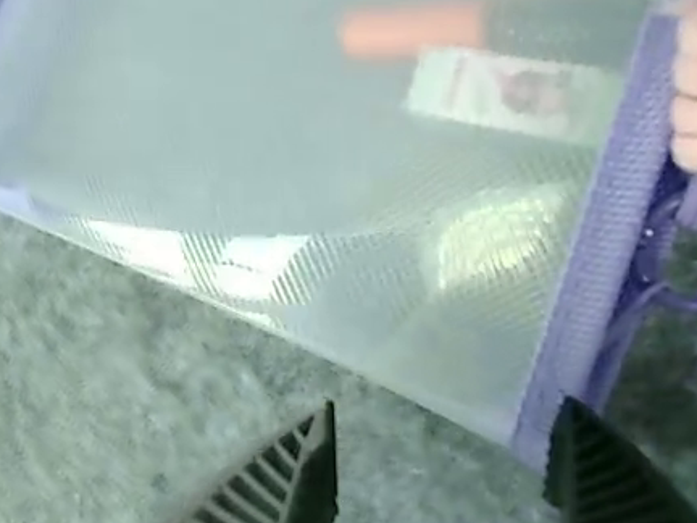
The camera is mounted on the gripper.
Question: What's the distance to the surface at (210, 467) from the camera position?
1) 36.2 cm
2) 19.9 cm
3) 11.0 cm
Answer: 2

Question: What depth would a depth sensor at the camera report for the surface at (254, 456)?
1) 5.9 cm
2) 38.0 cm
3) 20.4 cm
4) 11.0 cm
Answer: 4

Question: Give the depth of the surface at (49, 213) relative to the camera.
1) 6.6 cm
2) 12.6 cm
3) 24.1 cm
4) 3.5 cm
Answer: 3

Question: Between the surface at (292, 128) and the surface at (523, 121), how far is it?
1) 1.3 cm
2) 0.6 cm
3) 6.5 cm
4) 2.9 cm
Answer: 3

